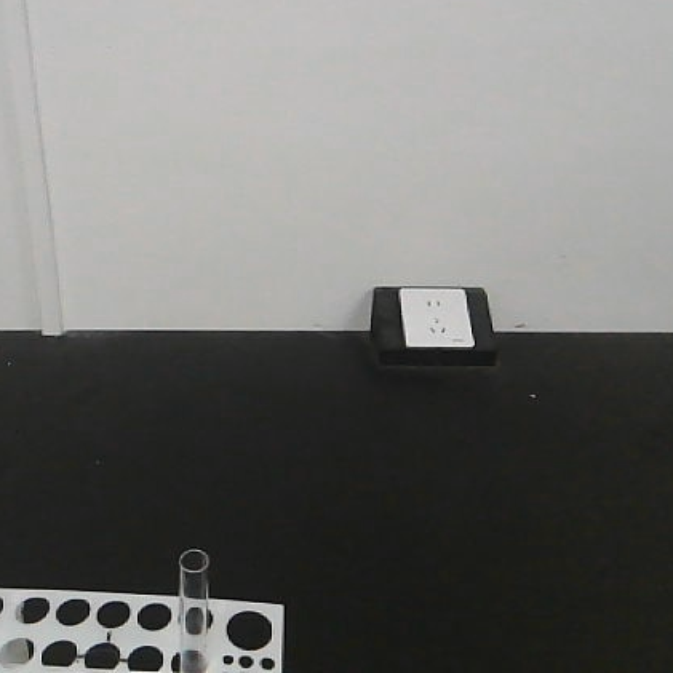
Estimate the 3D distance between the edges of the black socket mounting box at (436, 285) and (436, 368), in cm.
11.2
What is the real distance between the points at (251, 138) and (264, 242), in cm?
13.9
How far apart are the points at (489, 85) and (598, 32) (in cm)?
13.3
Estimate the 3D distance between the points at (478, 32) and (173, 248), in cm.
45.7
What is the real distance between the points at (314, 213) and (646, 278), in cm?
45.3
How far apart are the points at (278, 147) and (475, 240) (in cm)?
28.5
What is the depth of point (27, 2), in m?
0.902
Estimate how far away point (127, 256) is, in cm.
103.8
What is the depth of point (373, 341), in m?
1.031
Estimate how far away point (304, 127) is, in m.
0.964
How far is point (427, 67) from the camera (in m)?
0.932
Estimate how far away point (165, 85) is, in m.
0.940
